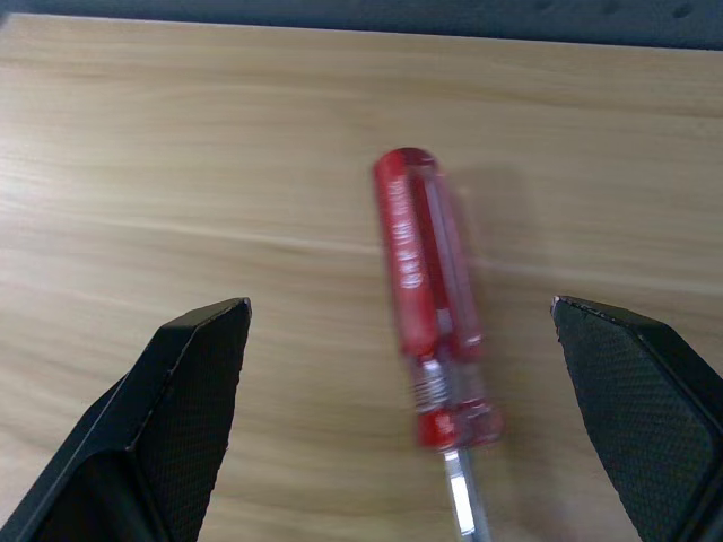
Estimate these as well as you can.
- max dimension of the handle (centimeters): 9.5
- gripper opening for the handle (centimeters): 2.4
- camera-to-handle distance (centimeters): 13.4
